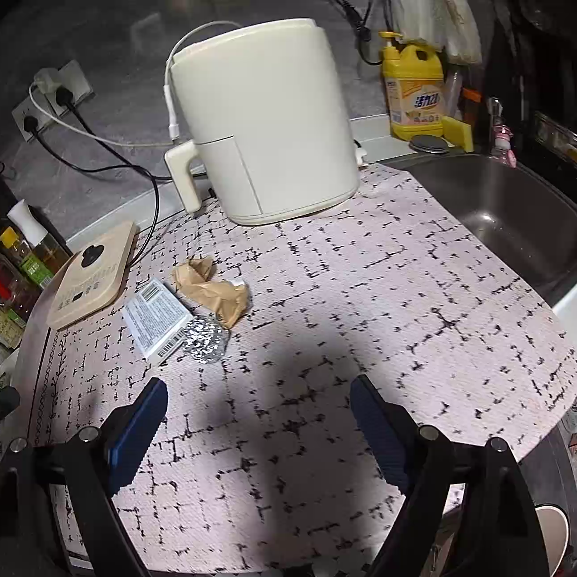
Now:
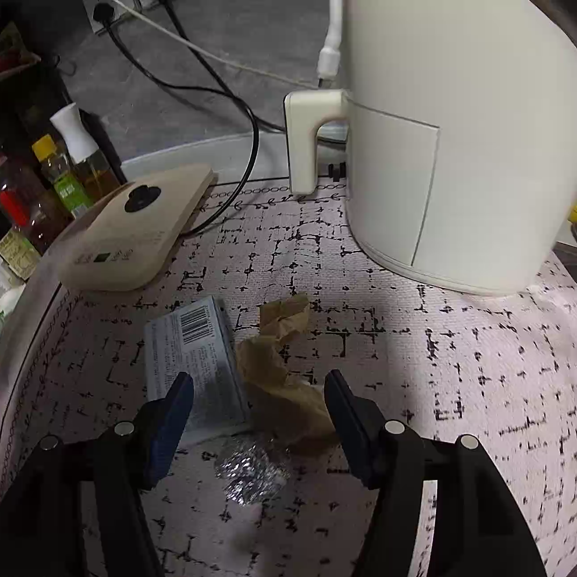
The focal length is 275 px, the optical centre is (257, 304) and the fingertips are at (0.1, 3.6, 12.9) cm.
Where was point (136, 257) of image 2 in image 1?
[102, 284]
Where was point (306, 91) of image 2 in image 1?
[174, 148]
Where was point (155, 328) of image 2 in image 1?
[127, 307]
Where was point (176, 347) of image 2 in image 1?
[143, 306]
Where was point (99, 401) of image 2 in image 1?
[102, 375]
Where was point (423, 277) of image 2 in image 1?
[274, 217]
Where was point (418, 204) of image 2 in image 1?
[244, 180]
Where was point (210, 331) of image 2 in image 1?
[160, 290]
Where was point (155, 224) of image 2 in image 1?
[107, 264]
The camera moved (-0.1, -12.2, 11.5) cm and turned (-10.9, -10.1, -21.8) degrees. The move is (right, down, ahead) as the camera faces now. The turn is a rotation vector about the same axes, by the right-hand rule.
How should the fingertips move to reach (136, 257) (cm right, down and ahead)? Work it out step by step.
Match in image 1: (102, 284)
Lens distortion: too large to triangulate
Depth by eye ≈ 25.7 cm
Right of the camera ≈ -12.2 cm
Down from the camera ≈ -4.8 cm
Offset = (right, down, depth) − fingertips = (-12.2, -4.8, 25.7) − (0.1, 3.6, 12.9) = (-12.3, -8.4, 12.8) cm
If I closed now, would that point be between the fingertips? no
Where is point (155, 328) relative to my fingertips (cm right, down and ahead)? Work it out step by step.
Match in image 1: (127, 307)
Lens distortion: small
With the camera's turn undone = (127, 307) rotated by (10.9, 10.1, 21.8) degrees = (196, 218)
Shift in y = 218 − 328 = -110 px
Pixels from centre = 218 − 304 = -86 px
Depth = (focal length × move down − pixels from centre × move ahead) / shift = (275 × (-12.2) − (-86) × 11.5) / (-110) = (-3355 − (-989)) / (-110) = -2366 / (-110) = 21.5 cm
Right of the camera ≈ -8.4 cm
Down from the camera ≈ 2.0 cm
Offset = (right, down, depth) − fingertips = (-8.4, 2.0, 21.5) − (0.1, 3.6, 12.9) = (-8.5, -1.6, 8.6) cm
If I closed now, would that point be between the fingertips? no
